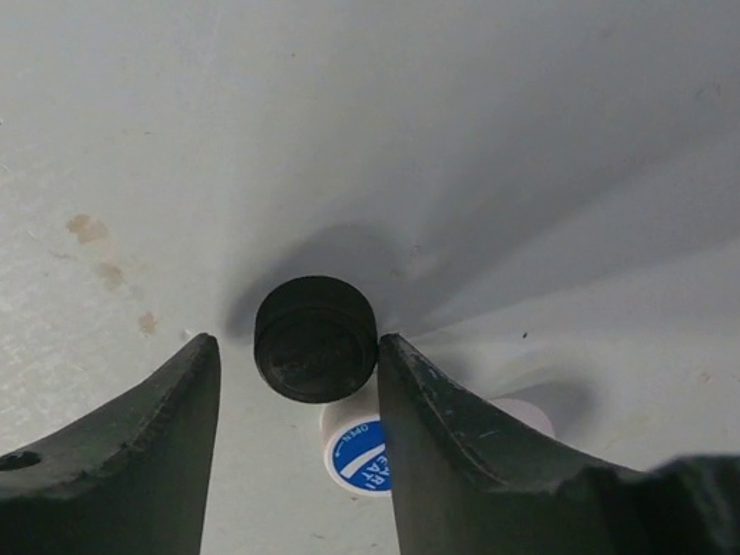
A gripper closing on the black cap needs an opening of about 1.1 inches.
